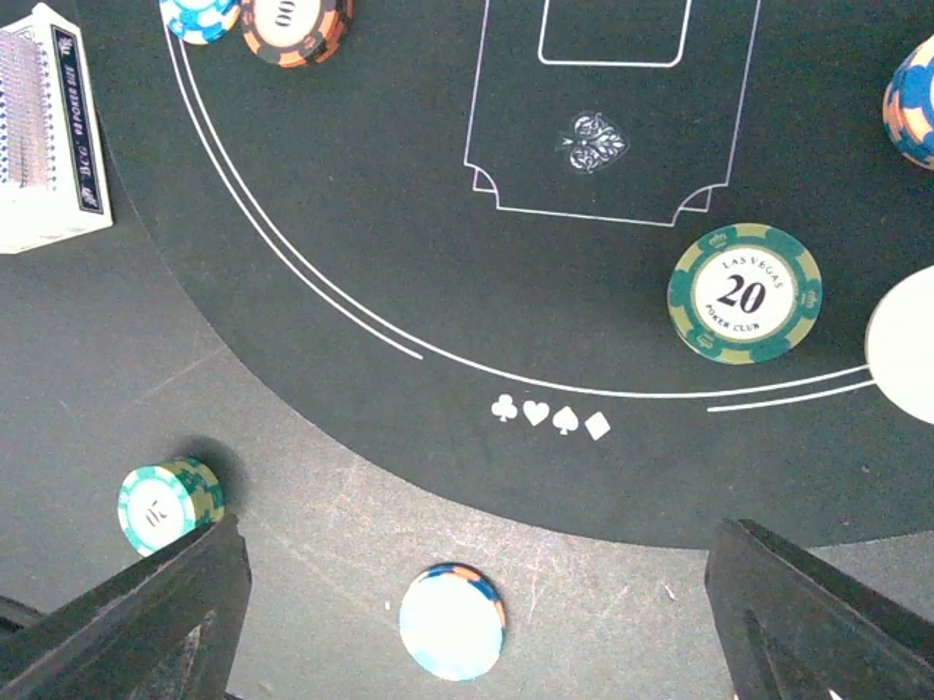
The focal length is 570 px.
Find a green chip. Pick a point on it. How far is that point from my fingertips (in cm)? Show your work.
Where the fingertips would meet: pixel (477, 550), depth ≈ 9.6 cm
Green chip: pixel (745, 288), depth ≈ 16.2 cm
Ahead = object depth − fingertip depth = 16.2 − 9.6 = 6.6 cm
Right of the fingertips ≈ 7.8 cm
Down from the fingertips ≈ -5.1 cm
Total distance = √(ahead² + right² + down²) = √(6.6² + 7.8² + (-5.1)²) = 11.4 cm
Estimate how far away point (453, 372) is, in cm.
20.8
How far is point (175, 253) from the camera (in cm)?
24.2
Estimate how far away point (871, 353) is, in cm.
16.5
